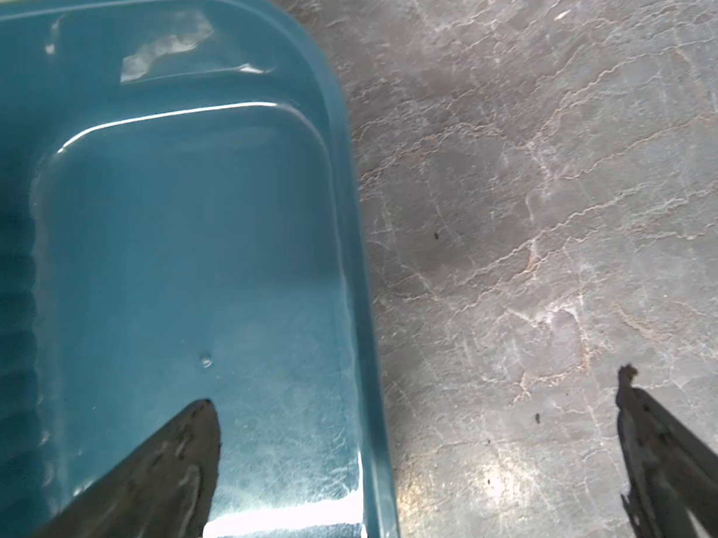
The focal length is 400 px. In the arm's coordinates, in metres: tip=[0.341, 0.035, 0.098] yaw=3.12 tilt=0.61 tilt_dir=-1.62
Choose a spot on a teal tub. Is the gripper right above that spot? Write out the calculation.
Teal tub: pixel (164, 234)
Where the gripper would land: (413, 358)
Error right in the image ≈ -0.115 m
Error up in the image ≈ 0.053 m
Image right, in the arm's axes = (cos(yaw), sin(yaw)) = (cos(3.12), sin(3.12)) = (-1.000, 0.022)
Image up, in the arm's axes = (-sin(yaw), cos(yaw)) = (-0.022, -1.000)
Move = error right × image right + error up × image up = -0.115 × (-1.000, 0.022) + 0.053 × (-0.022, -1.000) = (0.114, -0.056) m
Goal = tip + move = (0.341, 0.035) + (0.114, -0.056) = (0.455, -0.021) m
Length of the move = √(0.114² + (-0.056)²) = 0.127 m
Lined up (within 0.02 m)? 0.127 ≥ 0.02, so no
